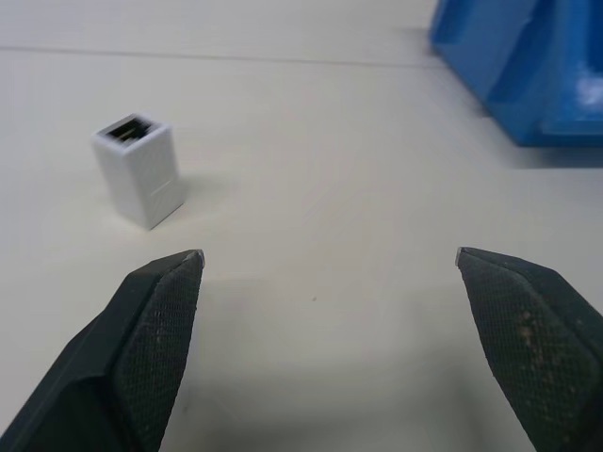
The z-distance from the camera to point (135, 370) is 6.3 centimeters.
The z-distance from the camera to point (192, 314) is 9.0 centimeters.
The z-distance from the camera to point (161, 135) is 13.0 centimeters.
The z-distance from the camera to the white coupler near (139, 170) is 12.8 centimeters.
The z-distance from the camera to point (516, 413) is 7.3 centimeters.
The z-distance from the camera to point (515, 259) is 8.1 centimeters.
